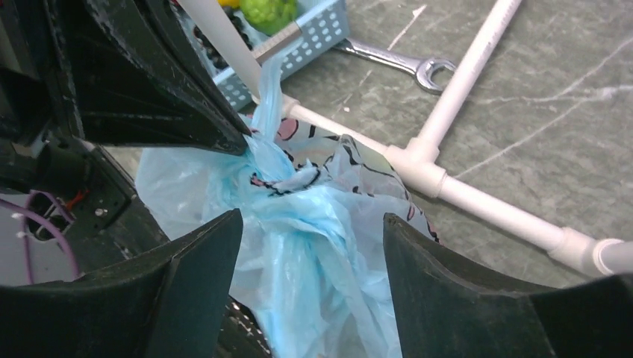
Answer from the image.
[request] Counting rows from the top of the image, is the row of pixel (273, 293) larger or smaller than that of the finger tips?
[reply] The row number is larger for pixel (273, 293).
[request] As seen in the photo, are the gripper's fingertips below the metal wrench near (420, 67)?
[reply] Yes.
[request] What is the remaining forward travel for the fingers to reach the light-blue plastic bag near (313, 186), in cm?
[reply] Approx. 1.9 centimeters.
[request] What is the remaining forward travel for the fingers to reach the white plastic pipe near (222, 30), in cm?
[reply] Approx. 19.5 centimeters.
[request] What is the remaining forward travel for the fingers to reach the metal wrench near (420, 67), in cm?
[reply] Approx. 27.5 centimeters.
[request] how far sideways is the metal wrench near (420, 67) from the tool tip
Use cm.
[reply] My estimate is 12.4 centimeters to the right.
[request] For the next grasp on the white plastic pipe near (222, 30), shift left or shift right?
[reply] Hmm, left.
